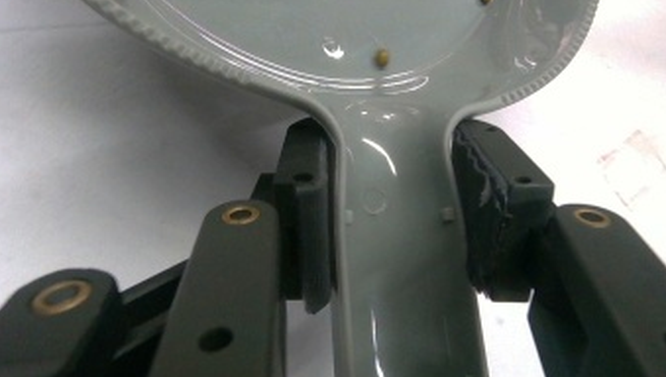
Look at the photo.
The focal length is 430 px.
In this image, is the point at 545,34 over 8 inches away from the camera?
No
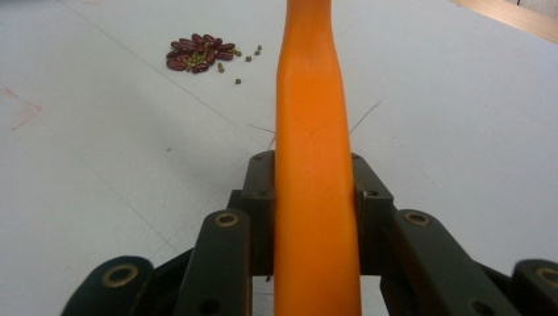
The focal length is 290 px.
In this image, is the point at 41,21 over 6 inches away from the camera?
Yes
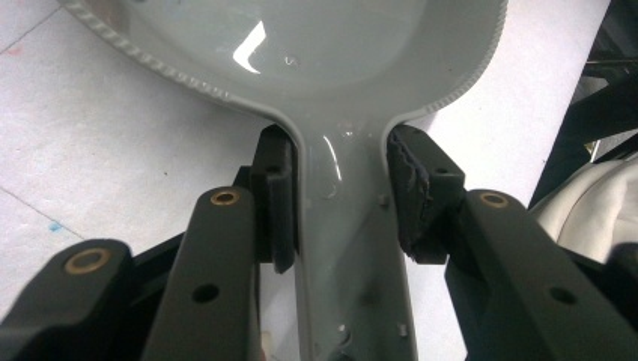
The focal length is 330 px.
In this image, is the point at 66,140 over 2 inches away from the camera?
Yes
